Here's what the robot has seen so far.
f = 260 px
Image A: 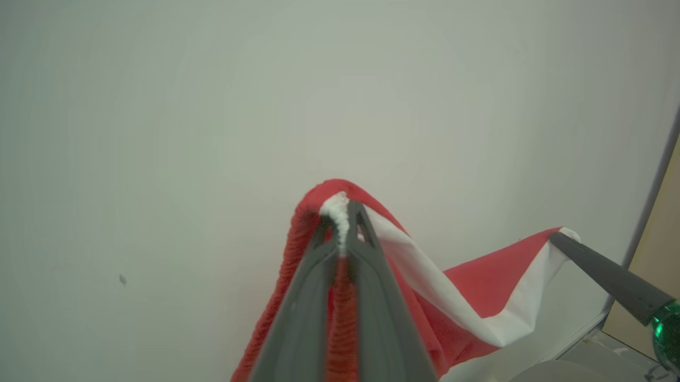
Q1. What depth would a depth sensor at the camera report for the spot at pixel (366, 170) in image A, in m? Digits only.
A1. 0.287

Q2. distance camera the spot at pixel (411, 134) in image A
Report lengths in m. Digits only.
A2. 0.303

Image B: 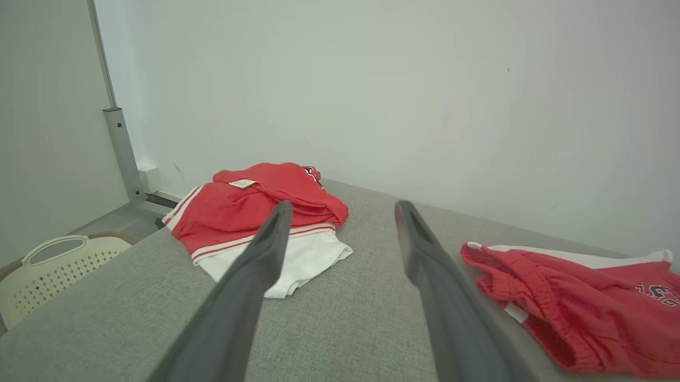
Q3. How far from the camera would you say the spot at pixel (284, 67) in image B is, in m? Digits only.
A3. 0.602

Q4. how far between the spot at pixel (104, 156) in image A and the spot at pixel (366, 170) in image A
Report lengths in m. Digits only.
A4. 0.227

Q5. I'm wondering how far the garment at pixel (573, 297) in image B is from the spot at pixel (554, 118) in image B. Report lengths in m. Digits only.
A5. 0.413

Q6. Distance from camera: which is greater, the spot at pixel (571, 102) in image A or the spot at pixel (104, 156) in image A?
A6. spot at pixel (571, 102) in image A

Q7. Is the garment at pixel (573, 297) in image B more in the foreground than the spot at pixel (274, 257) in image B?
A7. No

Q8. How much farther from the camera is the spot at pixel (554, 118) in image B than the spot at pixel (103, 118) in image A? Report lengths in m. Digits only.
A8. 0.295

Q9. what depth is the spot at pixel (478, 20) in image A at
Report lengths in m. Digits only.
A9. 0.302

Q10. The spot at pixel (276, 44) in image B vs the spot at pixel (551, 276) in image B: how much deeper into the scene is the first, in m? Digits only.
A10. 0.366

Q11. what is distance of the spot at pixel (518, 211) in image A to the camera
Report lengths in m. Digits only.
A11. 0.441

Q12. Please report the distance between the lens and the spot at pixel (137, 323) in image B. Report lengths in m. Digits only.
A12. 0.218

